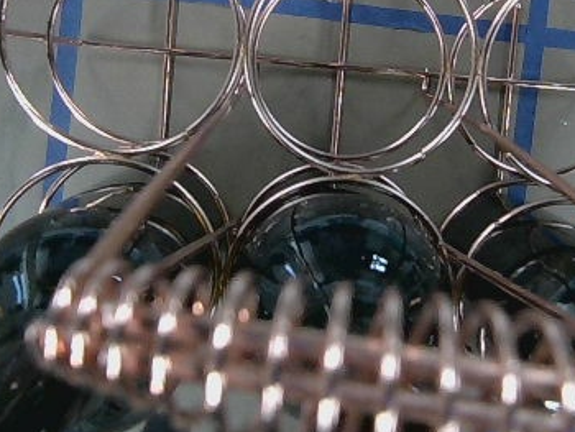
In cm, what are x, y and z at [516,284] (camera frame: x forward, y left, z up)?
(25.9, -7.9, -2.4)

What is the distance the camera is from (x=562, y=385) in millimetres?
84

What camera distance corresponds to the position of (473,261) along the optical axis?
28.4 centimetres

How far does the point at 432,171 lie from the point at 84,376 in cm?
32.5

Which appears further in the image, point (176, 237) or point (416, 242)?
point (176, 237)

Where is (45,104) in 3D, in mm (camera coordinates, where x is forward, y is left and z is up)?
(392, 123, 57)

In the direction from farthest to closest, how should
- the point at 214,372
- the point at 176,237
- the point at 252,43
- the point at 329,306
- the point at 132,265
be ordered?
1. the point at 252,43
2. the point at 176,237
3. the point at 132,265
4. the point at 329,306
5. the point at 214,372

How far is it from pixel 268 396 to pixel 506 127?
333mm

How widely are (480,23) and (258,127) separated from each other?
5.00 inches

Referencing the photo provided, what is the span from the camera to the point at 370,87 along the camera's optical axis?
388 millimetres

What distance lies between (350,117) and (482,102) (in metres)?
0.068

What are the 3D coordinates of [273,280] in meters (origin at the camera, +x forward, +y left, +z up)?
(0.234, 0.004, -0.019)

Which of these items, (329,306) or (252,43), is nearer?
(329,306)

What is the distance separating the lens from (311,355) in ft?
0.273

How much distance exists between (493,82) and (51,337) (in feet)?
1.116

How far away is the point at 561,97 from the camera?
388 millimetres

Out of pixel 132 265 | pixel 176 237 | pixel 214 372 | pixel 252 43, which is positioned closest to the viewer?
pixel 214 372

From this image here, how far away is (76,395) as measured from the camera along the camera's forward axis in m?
0.183

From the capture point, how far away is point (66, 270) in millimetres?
232

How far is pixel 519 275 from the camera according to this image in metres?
0.262

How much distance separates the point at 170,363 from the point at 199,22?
0.324 metres

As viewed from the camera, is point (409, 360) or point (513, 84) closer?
point (409, 360)

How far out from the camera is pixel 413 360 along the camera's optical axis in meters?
0.084
